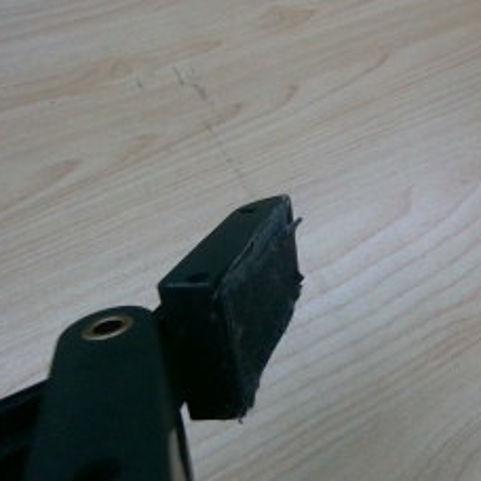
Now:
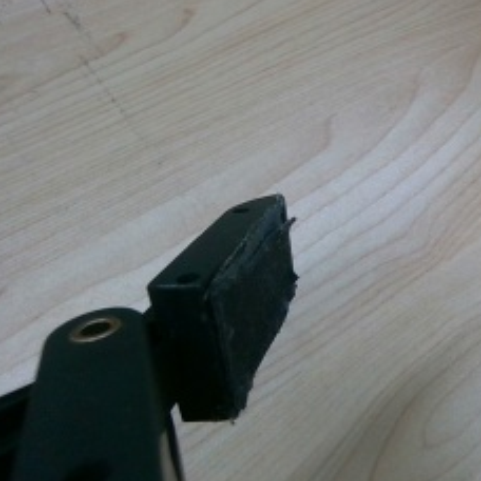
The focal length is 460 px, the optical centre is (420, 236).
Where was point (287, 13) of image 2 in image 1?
[376, 92]
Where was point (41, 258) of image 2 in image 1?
hidden
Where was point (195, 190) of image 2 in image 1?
hidden
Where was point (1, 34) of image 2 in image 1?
[145, 101]
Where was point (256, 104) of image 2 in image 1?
[347, 171]
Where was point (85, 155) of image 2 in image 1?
[205, 206]
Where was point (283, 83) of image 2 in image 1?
[371, 154]
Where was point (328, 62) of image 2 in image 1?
[409, 137]
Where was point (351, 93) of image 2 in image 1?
[428, 166]
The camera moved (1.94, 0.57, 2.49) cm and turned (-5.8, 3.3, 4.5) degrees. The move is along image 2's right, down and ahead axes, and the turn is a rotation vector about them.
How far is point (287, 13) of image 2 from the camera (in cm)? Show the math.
Same point in image 1: (376, 92)
Lens distortion: small
With the camera's turn undone = (376, 92) rotated by (5.8, -3.3, -4.5) degrees = (333, 43)
Disparity in x = 333 - 287 = 46 px
Pixels from centre = 333 - 420 = -87 px
Depth = (focal length * move right - pixels from centre * move ahead) / disparity = (460 * 1.94 - (-87) * 2.49) / 46 = (892.4 - (-216.63)) / 46 = 1109.03 / 46 = 24.1 cm
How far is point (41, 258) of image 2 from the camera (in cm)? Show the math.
Same point in image 1: hidden, so can't triangulate
Estimated depth ~ 16.2 cm
